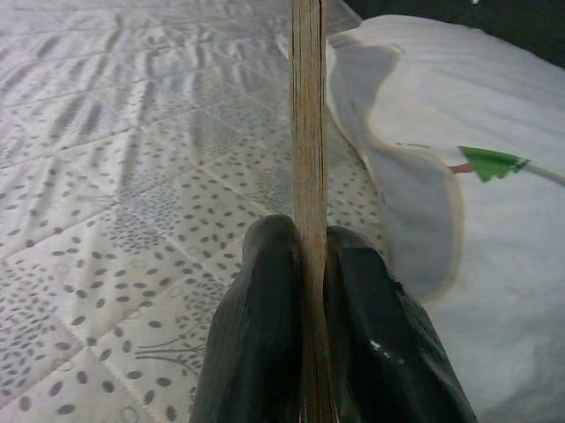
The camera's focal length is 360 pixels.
Compute the depth of pixel [82, 359] in camera coordinates. approx. 0.233m
Which is further into the scene, pixel [368, 74] or the book at [306, 115]? pixel [368, 74]
How far from the camera would you say pixel [100, 234] is? approx. 0.306m
